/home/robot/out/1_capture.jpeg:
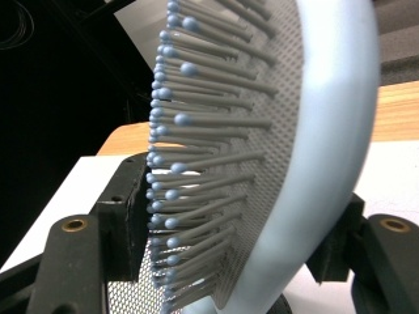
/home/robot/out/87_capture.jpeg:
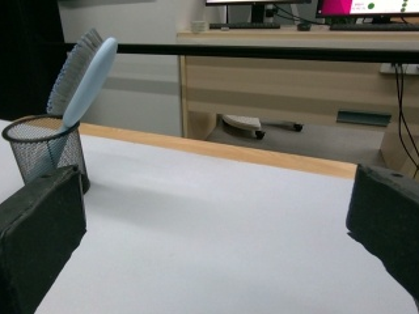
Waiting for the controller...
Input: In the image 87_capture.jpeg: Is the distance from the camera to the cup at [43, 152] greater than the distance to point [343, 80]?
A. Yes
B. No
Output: B
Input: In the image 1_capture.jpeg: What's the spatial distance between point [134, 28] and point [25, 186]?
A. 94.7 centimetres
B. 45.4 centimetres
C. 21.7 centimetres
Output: A
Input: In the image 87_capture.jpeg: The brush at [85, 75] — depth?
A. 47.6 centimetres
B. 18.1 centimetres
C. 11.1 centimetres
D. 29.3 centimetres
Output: D
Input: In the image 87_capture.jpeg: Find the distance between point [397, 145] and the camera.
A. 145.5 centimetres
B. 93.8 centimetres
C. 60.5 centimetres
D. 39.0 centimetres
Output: A
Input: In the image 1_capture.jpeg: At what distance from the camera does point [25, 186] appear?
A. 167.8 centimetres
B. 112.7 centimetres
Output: B
